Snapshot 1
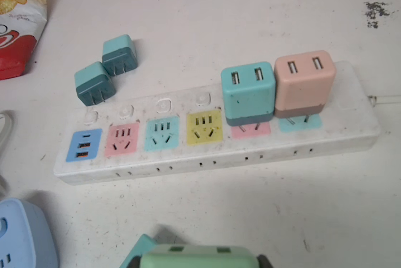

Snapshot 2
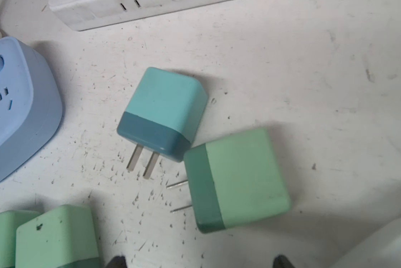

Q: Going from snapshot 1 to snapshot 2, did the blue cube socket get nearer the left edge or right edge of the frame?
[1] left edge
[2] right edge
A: [1] left edge
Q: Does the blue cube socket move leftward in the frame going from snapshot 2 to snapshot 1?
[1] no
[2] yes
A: [1] no
